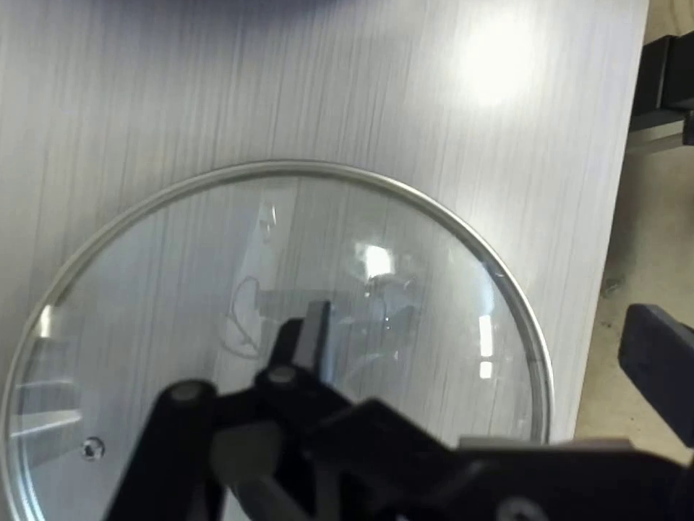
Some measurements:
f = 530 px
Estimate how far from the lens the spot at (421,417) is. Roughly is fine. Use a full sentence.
From where the picture was taken, the spot at (421,417) is about 10 inches away.
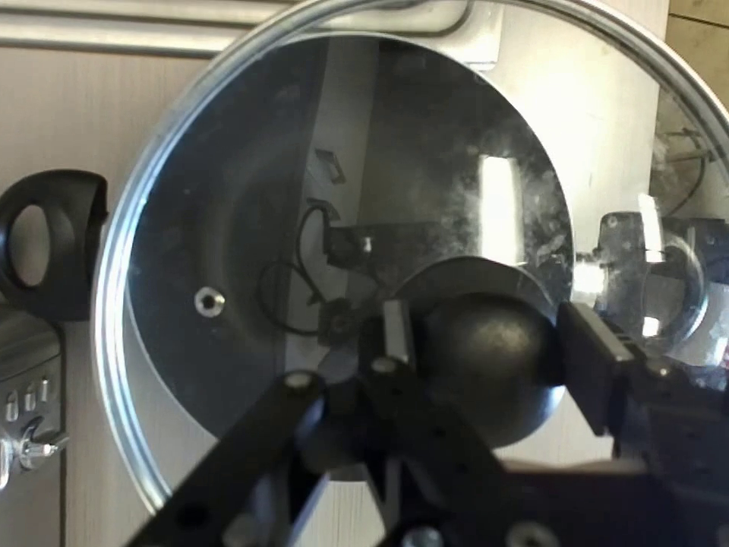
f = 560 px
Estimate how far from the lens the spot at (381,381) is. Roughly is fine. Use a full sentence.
From where the picture was taken, the spot at (381,381) is about 5 inches away.
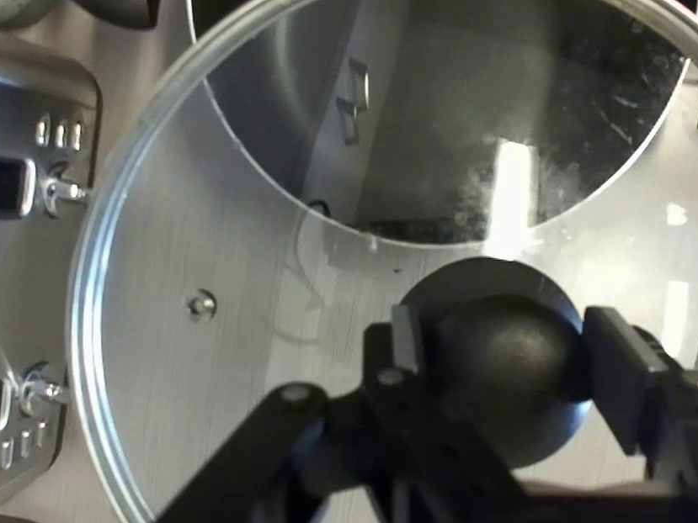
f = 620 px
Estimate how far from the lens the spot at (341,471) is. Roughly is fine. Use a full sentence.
From where the picture was taken, the spot at (341,471) is about 5 inches away.
